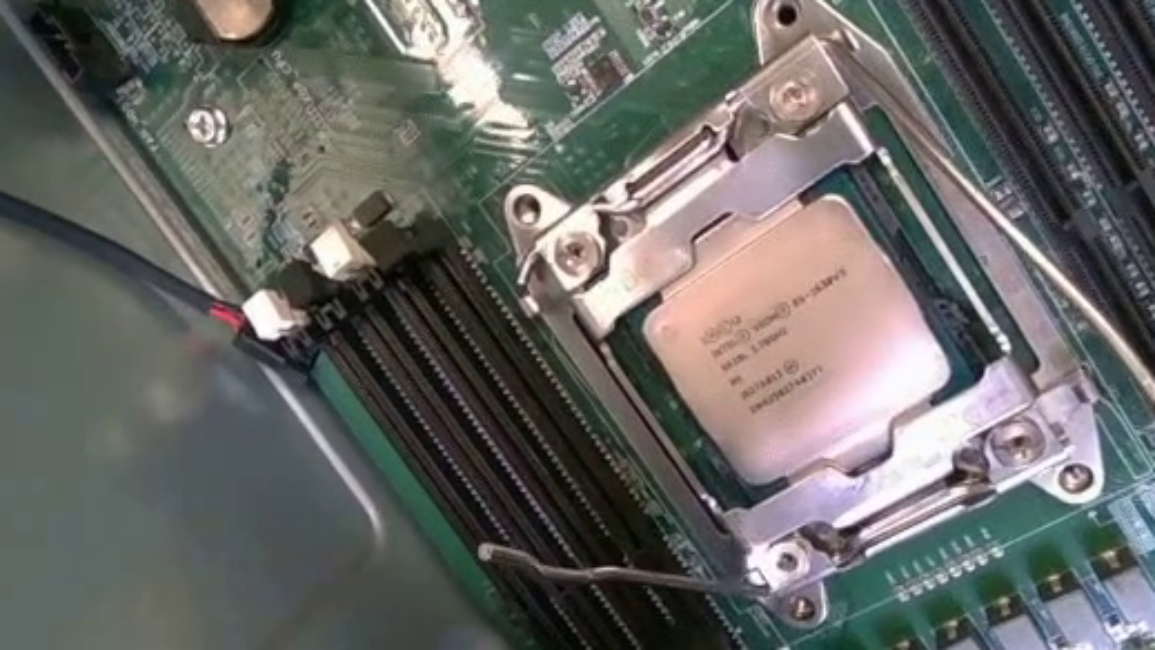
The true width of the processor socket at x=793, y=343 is 4.2 centimetres.
